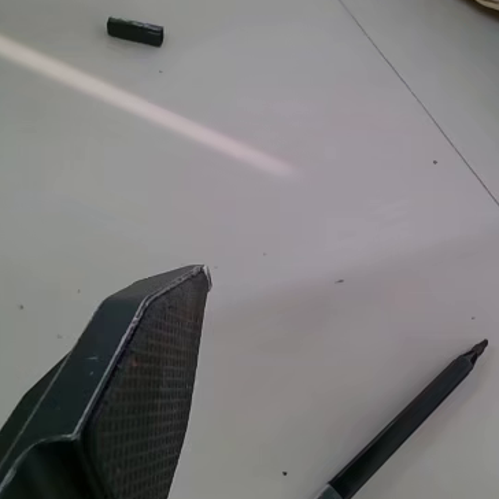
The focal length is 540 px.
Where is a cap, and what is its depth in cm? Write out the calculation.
Position in the image: (136, 29)
Edges: (107, 26), (164, 37)
Span in pixels = sqrt((164 - 107)**2 + (37 - 26)**2) = 58 px
Physical span ~ 3.3 cm
Distance = focal length * physical span / span in pixels = 540 * 3.3 / 58 = 30.7 cm
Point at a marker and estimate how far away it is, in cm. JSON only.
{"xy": [394, 435], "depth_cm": 21.9}
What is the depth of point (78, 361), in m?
0.07
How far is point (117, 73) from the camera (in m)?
0.31
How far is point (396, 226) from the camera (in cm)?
29.1
